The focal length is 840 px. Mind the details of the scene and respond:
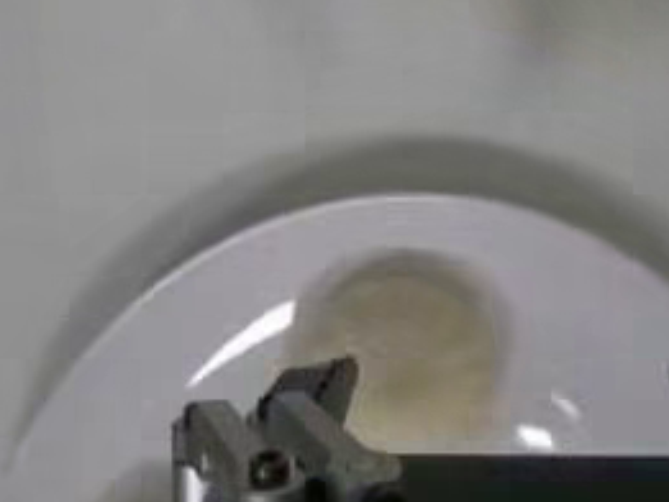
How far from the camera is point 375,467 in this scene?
158 millimetres

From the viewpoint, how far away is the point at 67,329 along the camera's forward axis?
36.2 cm

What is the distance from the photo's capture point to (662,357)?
1.085 ft

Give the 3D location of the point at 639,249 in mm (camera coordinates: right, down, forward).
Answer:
(130, 0, 343)

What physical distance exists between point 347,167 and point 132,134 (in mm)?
88

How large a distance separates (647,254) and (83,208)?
233 millimetres

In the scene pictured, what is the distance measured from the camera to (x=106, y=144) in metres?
0.357

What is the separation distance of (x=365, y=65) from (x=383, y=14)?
2.3 cm

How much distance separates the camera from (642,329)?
12.93 inches

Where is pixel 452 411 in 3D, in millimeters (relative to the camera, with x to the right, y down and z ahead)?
(49, 65, 346)

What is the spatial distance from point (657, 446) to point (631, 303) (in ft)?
0.210

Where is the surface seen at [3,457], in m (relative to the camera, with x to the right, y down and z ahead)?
(-0.128, 0.080, 0.366)

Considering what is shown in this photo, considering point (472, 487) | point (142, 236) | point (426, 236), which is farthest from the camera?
point (142, 236)

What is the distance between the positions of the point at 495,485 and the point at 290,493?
3.8 centimetres

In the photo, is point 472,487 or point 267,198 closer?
point 472,487

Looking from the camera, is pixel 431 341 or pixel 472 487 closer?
pixel 472 487

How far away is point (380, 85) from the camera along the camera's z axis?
34.8cm

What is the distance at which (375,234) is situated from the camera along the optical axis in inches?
12.91

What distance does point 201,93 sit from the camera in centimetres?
35.3

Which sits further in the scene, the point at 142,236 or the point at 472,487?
the point at 142,236

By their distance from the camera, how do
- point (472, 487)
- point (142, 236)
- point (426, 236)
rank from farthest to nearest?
point (142, 236)
point (426, 236)
point (472, 487)

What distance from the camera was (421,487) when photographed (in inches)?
6.37

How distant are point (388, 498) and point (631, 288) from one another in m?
0.203
